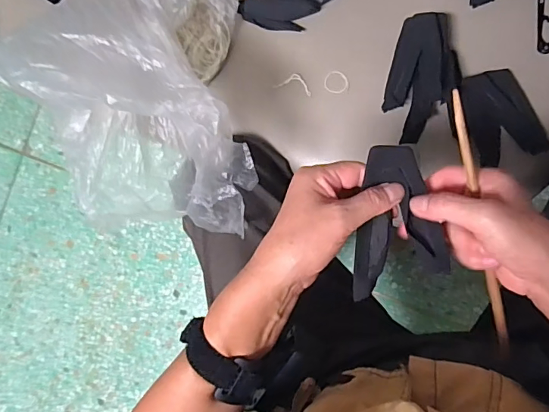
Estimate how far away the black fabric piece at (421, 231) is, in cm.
34.3
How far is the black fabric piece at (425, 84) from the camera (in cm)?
52.5
